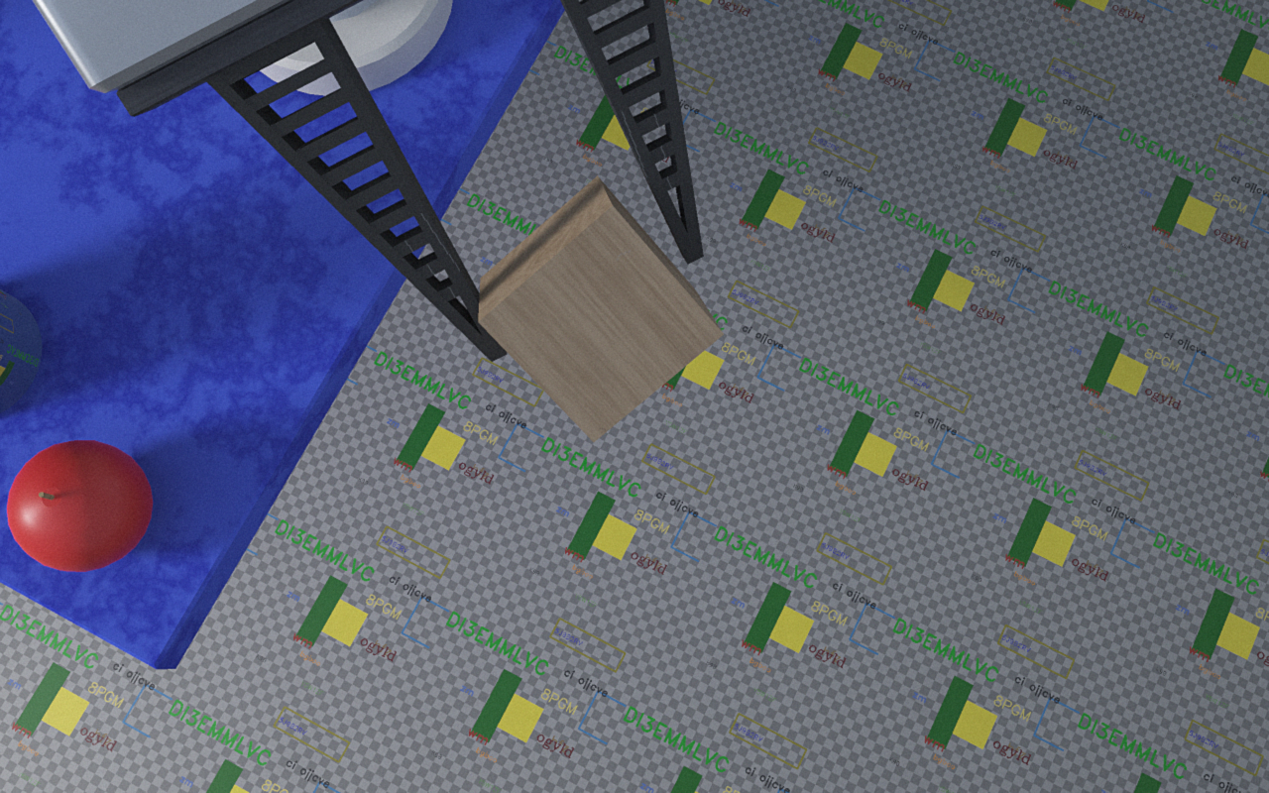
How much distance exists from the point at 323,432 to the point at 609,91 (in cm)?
109.9

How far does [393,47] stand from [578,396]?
44.3cm

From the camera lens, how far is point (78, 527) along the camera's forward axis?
554 millimetres

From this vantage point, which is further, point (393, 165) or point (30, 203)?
point (30, 203)

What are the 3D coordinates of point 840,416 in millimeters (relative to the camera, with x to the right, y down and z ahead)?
(232, 23, 1294)

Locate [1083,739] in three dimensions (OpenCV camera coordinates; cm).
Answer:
(47.5, 36.4, 121.9)

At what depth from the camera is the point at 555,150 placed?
1364 mm

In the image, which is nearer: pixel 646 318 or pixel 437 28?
pixel 646 318

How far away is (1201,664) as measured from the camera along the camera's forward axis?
1.24 metres

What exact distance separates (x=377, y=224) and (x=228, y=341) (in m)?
0.41

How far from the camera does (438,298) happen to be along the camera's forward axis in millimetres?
262

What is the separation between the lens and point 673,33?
139.8cm

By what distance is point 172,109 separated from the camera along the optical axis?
664mm

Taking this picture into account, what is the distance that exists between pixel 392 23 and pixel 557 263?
0.45 m

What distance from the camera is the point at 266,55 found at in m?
0.24

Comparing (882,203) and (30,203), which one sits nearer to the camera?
(30,203)

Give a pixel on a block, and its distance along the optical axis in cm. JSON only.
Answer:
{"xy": [595, 310], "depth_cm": 25.2}

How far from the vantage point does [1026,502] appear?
127.4 centimetres
